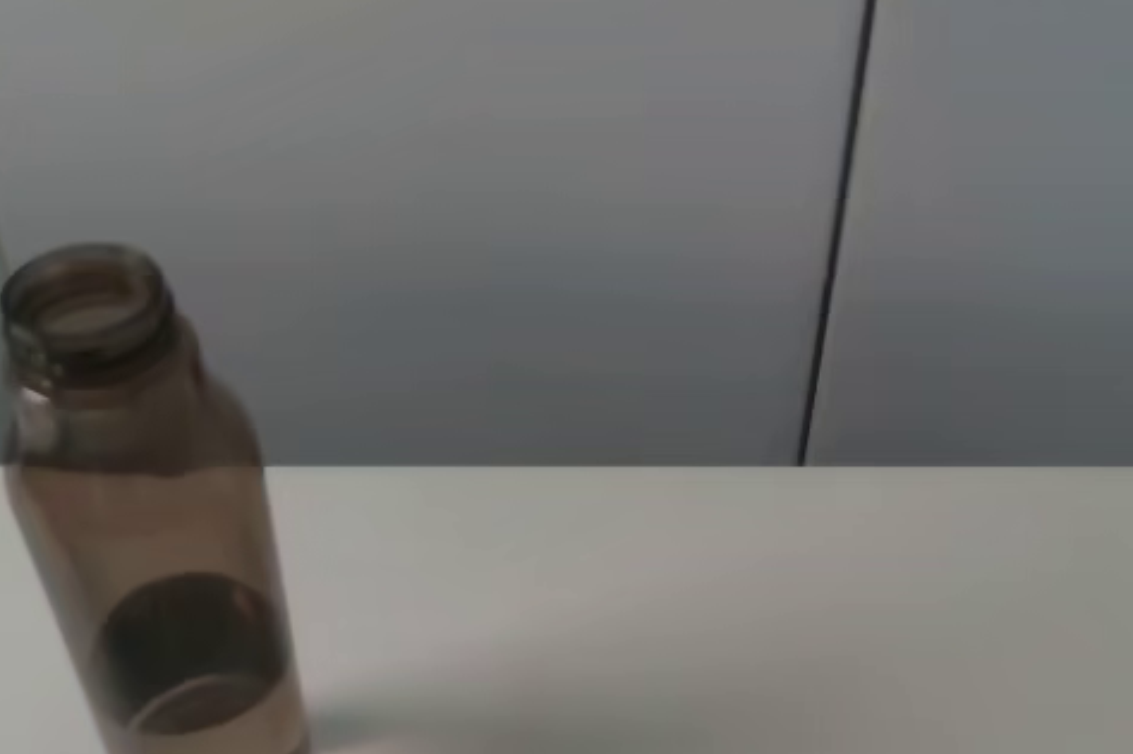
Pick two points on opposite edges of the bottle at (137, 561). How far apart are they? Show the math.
Real size ≈ 6.2 cm
Opposite edges: (49, 595), (268, 511)
Apparent size = √((268 − 49)² + (595 − 511)²) = 235 px
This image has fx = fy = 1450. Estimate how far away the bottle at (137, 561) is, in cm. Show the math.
Depth = focal length × real size / apparent size = 1450 × 6.2 / 235 = 38.3 cm
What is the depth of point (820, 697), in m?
0.538
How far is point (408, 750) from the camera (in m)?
0.521
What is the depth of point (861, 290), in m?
0.714
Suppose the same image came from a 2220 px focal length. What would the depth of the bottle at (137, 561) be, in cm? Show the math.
Depth = focal length × real size / apparent size = 2220 × 6.2 / 235 = 58.6 cm
